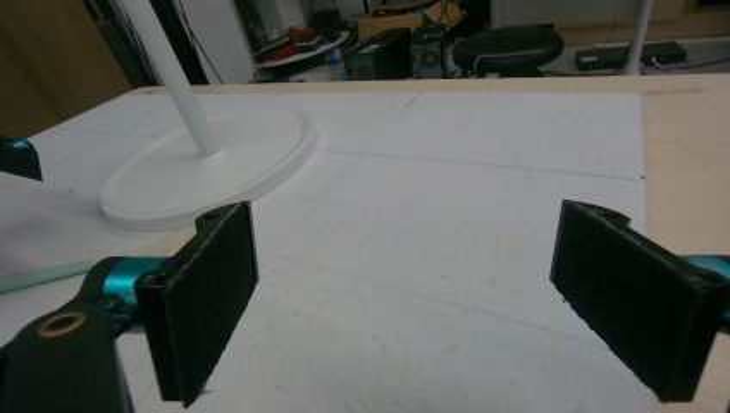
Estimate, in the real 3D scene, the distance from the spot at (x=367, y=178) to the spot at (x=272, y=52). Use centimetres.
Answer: 281 centimetres.
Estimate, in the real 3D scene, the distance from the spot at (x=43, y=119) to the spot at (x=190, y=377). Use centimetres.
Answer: 210 centimetres.
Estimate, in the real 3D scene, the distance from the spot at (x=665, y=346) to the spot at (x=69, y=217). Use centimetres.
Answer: 42 centimetres.
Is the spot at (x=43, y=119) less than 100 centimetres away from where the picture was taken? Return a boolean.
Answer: False
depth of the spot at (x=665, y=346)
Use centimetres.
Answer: 7 centimetres.
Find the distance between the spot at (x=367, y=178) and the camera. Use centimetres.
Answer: 29 centimetres.
